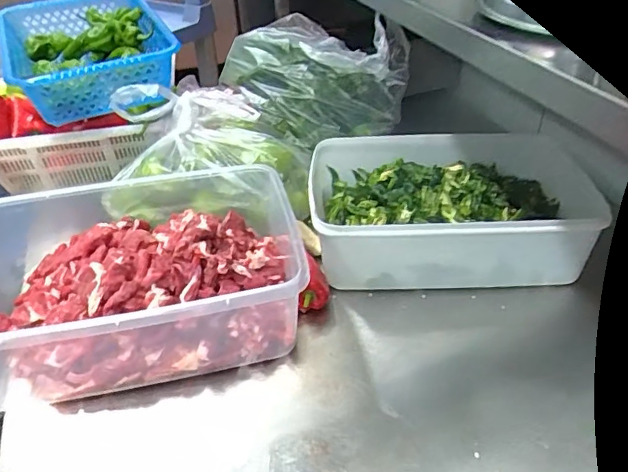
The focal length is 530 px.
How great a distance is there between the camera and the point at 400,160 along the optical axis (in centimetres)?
69.4

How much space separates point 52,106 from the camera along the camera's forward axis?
0.662 meters

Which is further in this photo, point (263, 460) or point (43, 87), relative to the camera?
point (43, 87)

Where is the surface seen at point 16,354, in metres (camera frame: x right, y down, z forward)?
(-0.294, 0.117, 0.527)

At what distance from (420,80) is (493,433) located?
68.7 cm

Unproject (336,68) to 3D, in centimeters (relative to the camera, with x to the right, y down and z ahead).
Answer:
(3.2, -23.9, 76.1)

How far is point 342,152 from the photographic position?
71.1cm

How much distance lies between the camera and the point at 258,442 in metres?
0.464

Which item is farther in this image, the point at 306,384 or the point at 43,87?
the point at 43,87

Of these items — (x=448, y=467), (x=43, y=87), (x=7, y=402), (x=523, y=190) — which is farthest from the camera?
(x=523, y=190)

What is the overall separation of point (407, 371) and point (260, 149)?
1.102 ft

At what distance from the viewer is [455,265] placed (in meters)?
0.579

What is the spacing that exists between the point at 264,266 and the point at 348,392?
0.161 meters

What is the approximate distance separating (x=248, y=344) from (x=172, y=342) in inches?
2.83

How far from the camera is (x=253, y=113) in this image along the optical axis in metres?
0.715

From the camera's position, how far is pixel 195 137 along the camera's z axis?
2.304 feet

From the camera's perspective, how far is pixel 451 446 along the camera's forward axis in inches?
17.82

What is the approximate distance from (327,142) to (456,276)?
0.248 metres

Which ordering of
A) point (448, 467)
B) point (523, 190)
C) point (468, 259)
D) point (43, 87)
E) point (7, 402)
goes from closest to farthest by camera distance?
point (448, 467) < point (7, 402) < point (468, 259) < point (43, 87) < point (523, 190)

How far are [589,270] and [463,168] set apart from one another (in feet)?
0.615

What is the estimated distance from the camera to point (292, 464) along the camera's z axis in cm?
44.3

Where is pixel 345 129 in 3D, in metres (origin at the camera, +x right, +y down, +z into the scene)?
(0.046, -0.156, 0.777)

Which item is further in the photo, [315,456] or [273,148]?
[273,148]
